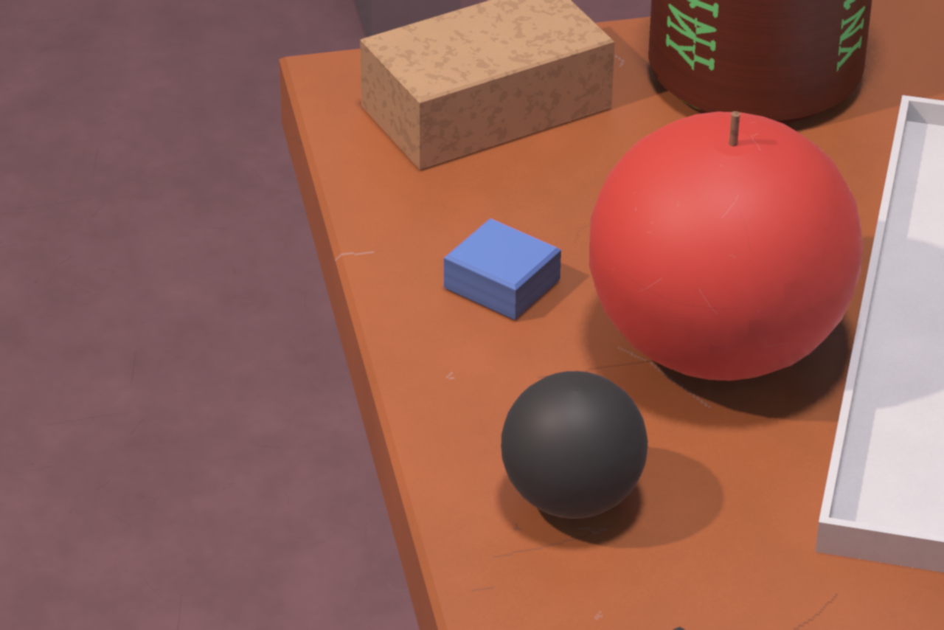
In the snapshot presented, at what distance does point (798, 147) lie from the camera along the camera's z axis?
817 millimetres

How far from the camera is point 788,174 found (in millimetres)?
806

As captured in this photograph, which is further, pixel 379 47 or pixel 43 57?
pixel 43 57

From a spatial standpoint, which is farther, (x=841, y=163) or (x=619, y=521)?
(x=841, y=163)

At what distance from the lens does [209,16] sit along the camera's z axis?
2676 mm

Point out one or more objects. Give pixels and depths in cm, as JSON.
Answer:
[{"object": "box", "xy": [485, 76], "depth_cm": 91.4}]

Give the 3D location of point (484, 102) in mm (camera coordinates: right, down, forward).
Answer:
(4, -67, 917)

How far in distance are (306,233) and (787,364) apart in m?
1.619

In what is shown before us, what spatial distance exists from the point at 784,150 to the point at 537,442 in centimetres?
11.2

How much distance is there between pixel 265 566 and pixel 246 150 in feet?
1.678

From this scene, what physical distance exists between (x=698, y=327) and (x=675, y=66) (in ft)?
0.511

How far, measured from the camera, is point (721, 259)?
0.796 metres

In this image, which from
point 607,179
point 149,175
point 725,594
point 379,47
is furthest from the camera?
point 149,175

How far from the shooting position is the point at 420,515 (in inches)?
31.45

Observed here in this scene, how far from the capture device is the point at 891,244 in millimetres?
889

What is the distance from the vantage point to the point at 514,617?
769mm

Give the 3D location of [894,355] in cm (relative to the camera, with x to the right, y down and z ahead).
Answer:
(12.2, 1.2, 84.8)

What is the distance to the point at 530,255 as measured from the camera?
2.843ft
